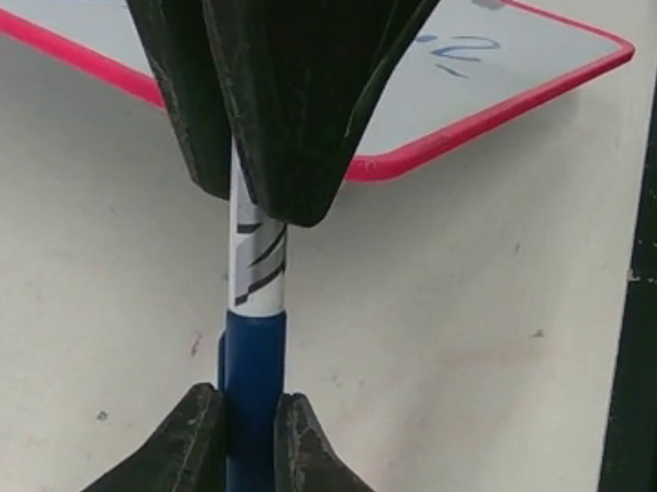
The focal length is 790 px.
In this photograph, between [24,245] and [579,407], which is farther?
[24,245]

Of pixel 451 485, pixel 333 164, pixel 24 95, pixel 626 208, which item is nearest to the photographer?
pixel 333 164

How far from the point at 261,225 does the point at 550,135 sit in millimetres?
359

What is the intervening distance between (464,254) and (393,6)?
0.298 meters

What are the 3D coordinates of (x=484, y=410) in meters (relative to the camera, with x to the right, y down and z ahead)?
(0.071, 0.076, 0.364)

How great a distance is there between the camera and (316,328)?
0.386 metres

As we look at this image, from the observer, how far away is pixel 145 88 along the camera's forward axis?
224mm

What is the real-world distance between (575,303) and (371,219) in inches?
4.40

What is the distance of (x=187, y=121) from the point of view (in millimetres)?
127

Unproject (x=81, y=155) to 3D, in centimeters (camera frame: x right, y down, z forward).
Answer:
(-14.1, -5.1, 44.7)

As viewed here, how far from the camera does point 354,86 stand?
12.4cm

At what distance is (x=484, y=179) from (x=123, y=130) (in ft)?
0.679

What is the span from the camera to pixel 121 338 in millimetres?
381

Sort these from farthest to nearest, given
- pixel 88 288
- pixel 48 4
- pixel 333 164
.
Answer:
pixel 88 288, pixel 48 4, pixel 333 164

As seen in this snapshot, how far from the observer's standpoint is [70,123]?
0.461m

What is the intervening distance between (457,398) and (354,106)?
264 mm

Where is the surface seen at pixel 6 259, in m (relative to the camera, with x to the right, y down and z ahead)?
(-0.170, 0.007, 0.405)

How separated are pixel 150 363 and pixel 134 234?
0.078m

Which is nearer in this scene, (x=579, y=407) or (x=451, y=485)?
(x=451, y=485)

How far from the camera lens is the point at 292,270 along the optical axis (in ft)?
1.331

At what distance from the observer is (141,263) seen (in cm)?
40.6

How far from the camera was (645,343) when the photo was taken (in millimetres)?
387

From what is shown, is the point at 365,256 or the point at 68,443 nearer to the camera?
the point at 68,443
